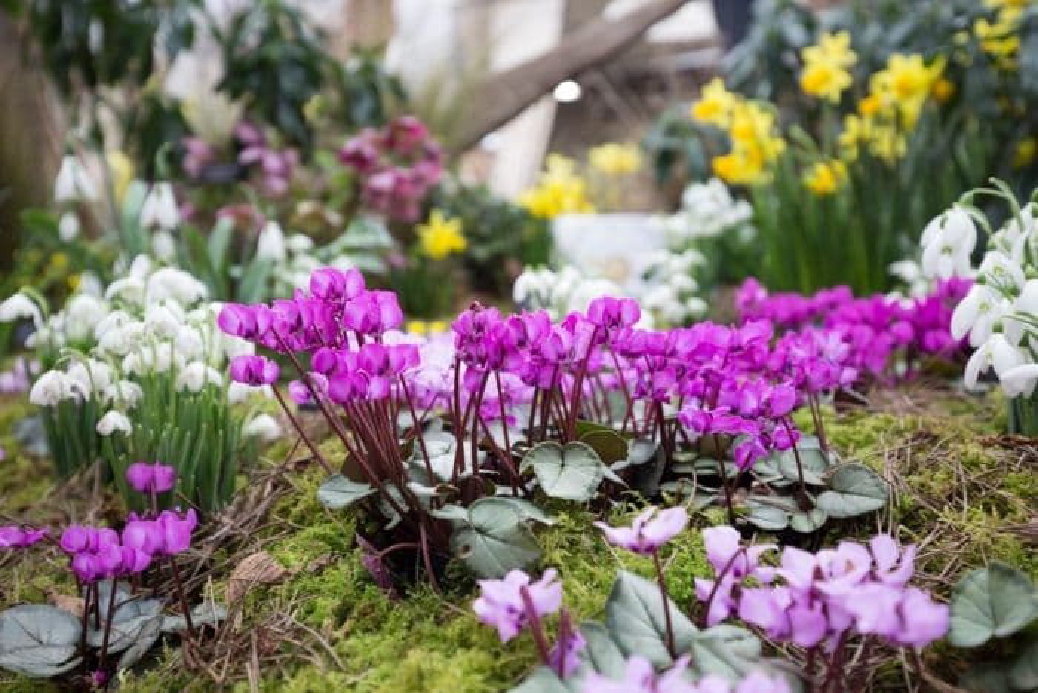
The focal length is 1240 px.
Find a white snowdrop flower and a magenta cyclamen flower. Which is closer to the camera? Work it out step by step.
White snowdrop flower: pixel (948, 244), depth ≈ 56.1 cm
Magenta cyclamen flower: pixel (647, 530), depth ≈ 41.3 cm
Comparison: 41.3 < 56.1
Closer to the camera: magenta cyclamen flower
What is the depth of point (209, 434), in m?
0.603
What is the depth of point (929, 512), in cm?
53.2
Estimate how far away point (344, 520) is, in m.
0.551
